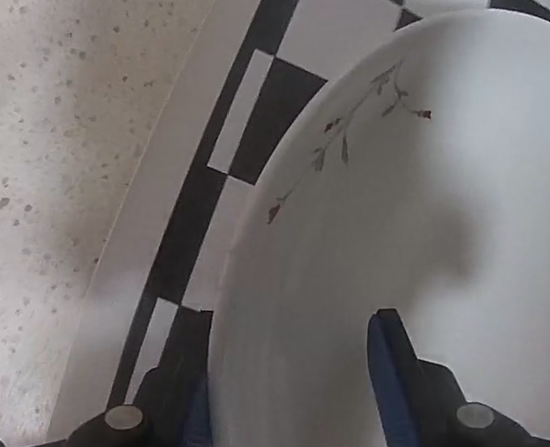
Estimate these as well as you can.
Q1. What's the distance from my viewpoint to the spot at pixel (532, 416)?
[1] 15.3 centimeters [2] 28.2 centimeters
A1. [1] 15.3 centimeters

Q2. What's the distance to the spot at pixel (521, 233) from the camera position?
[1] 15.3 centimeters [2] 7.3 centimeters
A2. [1] 15.3 centimeters

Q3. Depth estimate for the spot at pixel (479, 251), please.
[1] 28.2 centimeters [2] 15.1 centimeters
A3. [2] 15.1 centimeters

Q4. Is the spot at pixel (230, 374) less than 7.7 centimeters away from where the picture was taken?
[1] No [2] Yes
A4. [1] No

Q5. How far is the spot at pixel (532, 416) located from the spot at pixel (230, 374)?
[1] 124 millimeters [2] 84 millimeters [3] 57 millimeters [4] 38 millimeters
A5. [1] 124 millimeters

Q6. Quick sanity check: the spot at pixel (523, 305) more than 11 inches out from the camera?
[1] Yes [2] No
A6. [2] No

